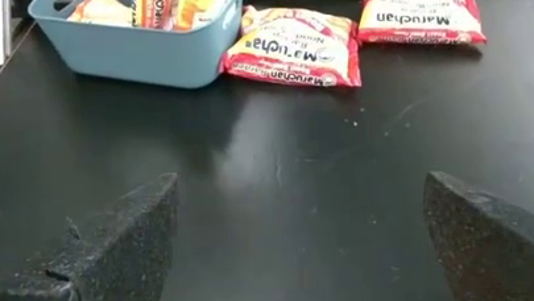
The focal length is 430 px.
From the hand's current position, the bin at 143,53 is to the left.
Measured along the approach axis, the fingertips are short of the bin at 143,53 by 0.311 m.
